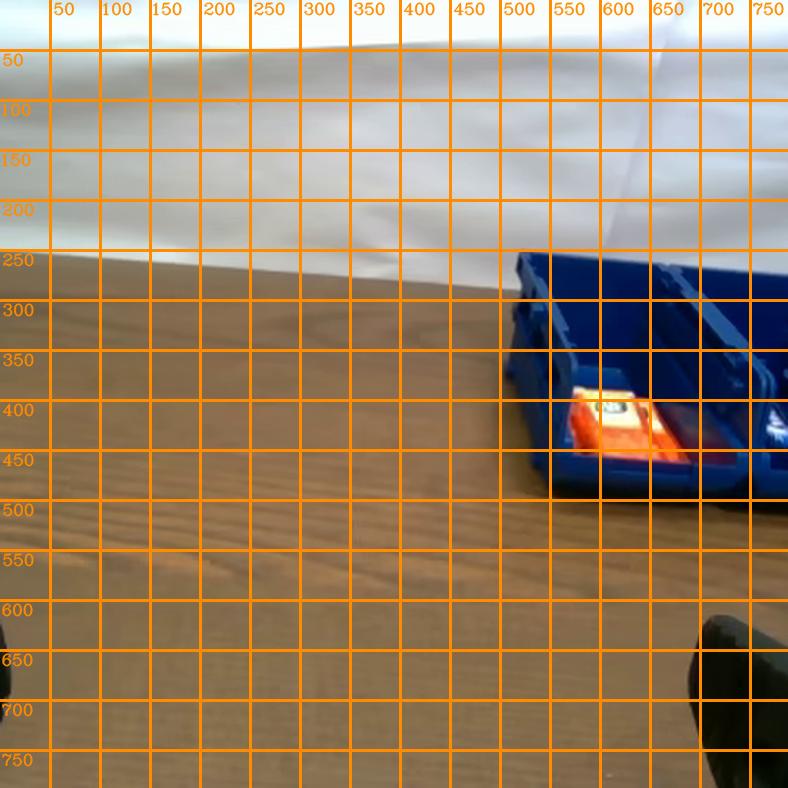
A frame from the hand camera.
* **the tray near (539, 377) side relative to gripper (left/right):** Right
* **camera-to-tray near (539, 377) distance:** 40.5 centimeters
